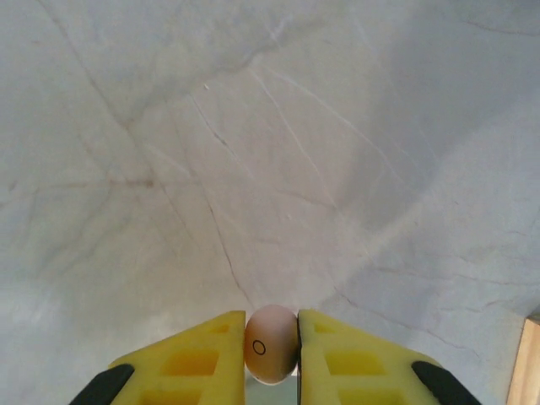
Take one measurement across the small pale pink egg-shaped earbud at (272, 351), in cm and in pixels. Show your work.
Real size ≈ 1.8 cm
Edge pixels: (272, 305), (272, 384)
Size in pixels = 384 − 305 = 79 px
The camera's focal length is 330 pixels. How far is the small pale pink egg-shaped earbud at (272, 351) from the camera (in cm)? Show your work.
Depth = focal length × real size / size in pixels = 330 × 1.8 / 79 = 7.5 cm
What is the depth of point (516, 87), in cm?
13.8
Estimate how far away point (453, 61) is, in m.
0.121
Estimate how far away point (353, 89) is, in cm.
10.8
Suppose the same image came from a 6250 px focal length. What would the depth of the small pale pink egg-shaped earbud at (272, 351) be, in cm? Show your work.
Depth = focal length × real size / size in pixels = 6250 × 1.8 / 79 = 142.4 cm
